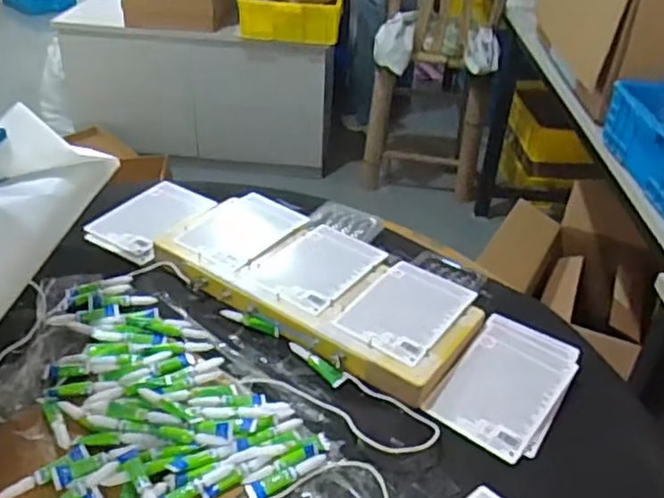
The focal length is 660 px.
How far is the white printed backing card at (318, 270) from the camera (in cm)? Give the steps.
Opposite edges: (249, 269), (387, 254)
Actual size ≈ 18.6 cm
Apparent size = sqrt((387 - 249)^2 + (269 - 254)^2) = 139 px
Distance = focal length * actual size / apparent size = 660 * 18.6 / 139 = 88.3 cm
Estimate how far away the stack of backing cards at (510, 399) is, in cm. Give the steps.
Opposite edges: (538, 331), (471, 441)
Actual size ≈ 15.0 cm
Apparent size = sqrt((538 - 471)^2 + (441 - 331)^2) = 129 px
Distance = focal length * actual size / apparent size = 660 * 15.0 / 129 = 76.7 cm
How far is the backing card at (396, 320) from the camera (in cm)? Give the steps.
Opposite edges: (333, 323), (477, 295)
Actual size ≈ 18.3 cm
Apparent size = sqrt((477 - 333)^2 + (323 - 295)^2) = 147 px
Distance = focal length * actual size / apparent size = 660 * 18.3 / 147 = 82.2 cm
